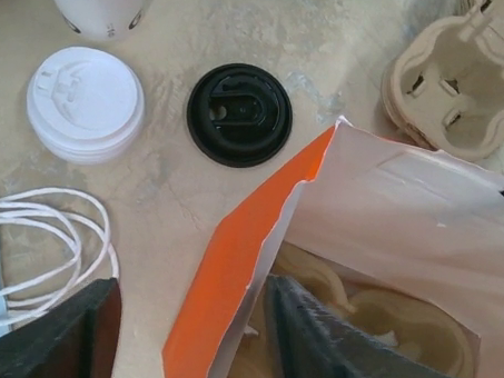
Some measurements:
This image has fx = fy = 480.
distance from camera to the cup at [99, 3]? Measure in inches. 12.6 inches.
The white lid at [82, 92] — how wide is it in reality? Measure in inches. 3.4 inches.
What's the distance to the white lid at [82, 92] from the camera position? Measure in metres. 0.365 metres.
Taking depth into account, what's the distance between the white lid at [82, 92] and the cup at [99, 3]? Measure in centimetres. 7.0 centimetres.
